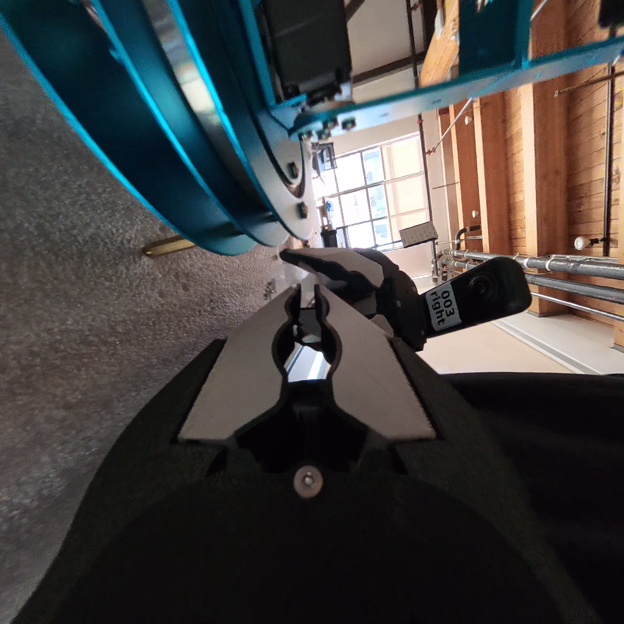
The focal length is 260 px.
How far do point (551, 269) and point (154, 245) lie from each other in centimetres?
340.4

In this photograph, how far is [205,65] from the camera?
0.044 metres

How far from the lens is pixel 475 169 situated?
15.836ft

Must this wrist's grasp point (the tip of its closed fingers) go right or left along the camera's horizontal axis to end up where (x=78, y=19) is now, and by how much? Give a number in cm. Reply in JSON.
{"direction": "left", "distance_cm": 4.5}

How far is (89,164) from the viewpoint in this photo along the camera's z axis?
0.317ft

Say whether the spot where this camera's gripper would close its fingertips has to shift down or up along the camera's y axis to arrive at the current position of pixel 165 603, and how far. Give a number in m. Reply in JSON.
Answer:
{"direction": "down", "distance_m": 0.057}

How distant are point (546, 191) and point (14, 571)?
13.666ft

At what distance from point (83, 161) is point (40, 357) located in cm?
7.0

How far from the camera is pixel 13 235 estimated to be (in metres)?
0.072

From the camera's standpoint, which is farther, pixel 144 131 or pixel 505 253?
pixel 505 253

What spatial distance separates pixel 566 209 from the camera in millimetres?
2935

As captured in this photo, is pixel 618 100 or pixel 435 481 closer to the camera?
pixel 435 481

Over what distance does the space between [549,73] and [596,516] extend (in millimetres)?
246

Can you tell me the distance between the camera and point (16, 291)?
2.79 inches

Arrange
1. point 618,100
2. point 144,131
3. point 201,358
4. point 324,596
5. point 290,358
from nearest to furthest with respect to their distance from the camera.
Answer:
point 324,596, point 144,131, point 201,358, point 290,358, point 618,100

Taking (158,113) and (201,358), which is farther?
(201,358)

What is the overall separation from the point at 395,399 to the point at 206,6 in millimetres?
93

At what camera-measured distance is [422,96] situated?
0.238 feet

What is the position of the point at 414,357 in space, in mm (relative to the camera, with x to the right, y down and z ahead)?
(34, 15, 87)

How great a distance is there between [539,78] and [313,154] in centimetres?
423.6

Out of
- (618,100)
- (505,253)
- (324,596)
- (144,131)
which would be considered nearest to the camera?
(324,596)

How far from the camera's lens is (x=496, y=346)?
2884mm

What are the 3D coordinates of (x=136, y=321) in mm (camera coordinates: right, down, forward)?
(-70, 4, 105)

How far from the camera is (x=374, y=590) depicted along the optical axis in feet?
0.128

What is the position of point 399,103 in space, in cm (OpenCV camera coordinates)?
(2.5, -5.9, 7.4)

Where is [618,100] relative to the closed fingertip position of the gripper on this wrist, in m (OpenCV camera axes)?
(2.600, -1.780, 2.070)

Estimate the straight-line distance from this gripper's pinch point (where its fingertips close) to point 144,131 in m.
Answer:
0.104
